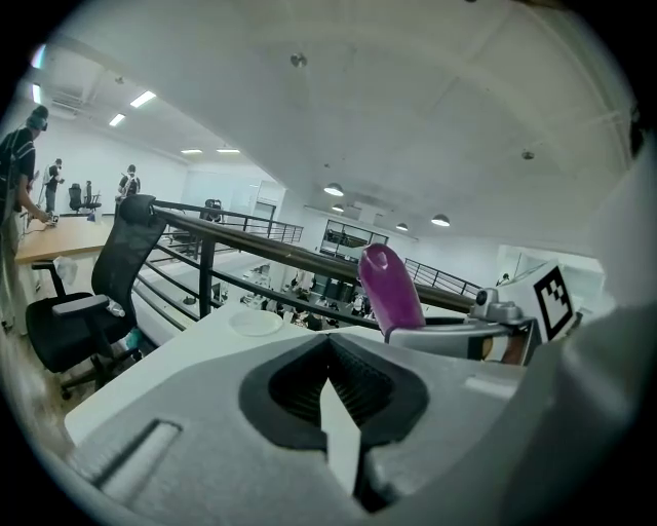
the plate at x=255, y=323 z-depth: 1.5 ft
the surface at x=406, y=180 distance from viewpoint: 13.5 ft
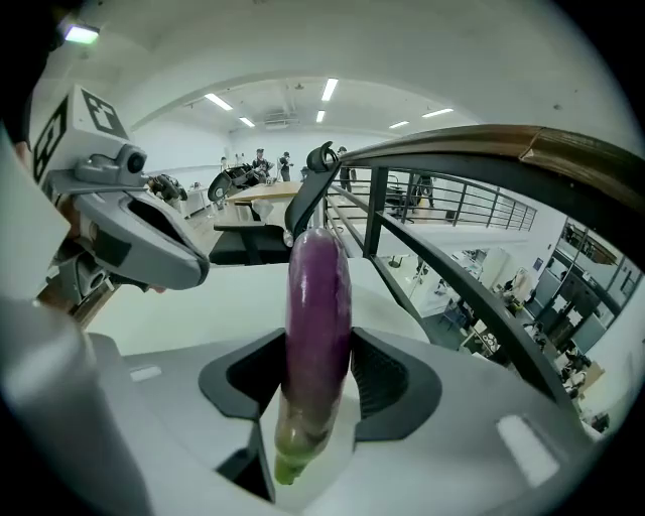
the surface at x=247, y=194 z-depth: 4.1 ft
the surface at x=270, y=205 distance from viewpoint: 3.8 ft
